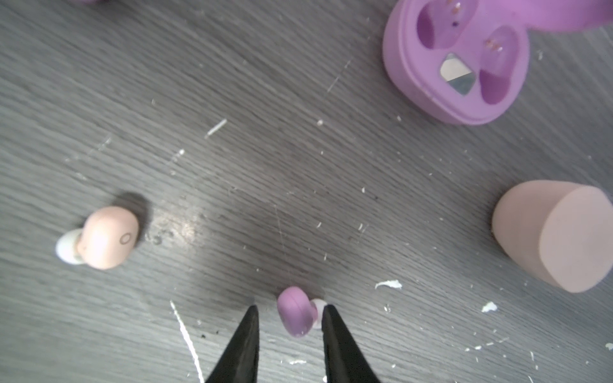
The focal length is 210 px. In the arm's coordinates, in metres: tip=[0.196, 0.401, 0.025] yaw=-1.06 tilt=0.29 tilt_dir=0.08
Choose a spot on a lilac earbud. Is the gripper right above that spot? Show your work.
Lilac earbud: at (295, 313)
Spot straight below the gripper: (289, 311)
Offset right in the image ≈ 0.003 m
Offset up in the image ≈ -0.001 m
Image right, in the arm's axes = (cos(yaw), sin(yaw)) = (cos(-1.06), sin(-1.06)) = (0.489, -0.872)
Image up, in the arm's axes = (-sin(yaw), cos(yaw)) = (0.872, 0.489)
Move = offset right × image right + offset up × image up = 0.003 × (0.489, -0.872) + (-0.001) × (0.872, 0.489) = (0.001, -0.003) m
New position = tip + move = (0.196, 0.401) + (0.001, -0.003) = (0.197, 0.398) m
Length of the move = √(0.001² + (-0.003)²) = 0.003 m
Lined up (within 0.02 m)? 0.003 < 0.02, so yes
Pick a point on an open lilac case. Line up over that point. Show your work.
Open lilac case: at (454, 63)
Spot straight below the gripper: (289, 311)
Offset right in the image ≈ 0.059 m
Offset up in the image ≈ 0.095 m
Image right, in the arm's axes = (cos(yaw), sin(yaw)) = (cos(-1.06), sin(-1.06)) = (0.489, -0.872)
Image up, in the arm's axes = (-sin(yaw), cos(yaw)) = (0.872, 0.489)
Move = offset right × image right + offset up × image up = 0.059 × (0.489, -0.872) + 0.095 × (0.872, 0.489) = (0.112, -0.005) m
New position = tip + move = (0.196, 0.401) + (0.112, -0.005) = (0.308, 0.396) m
Length of the move = √(0.112² + (-0.005)²) = 0.112 m
Lined up before the move (within 0.02 m)? 0.112 ≥ 0.02, so no
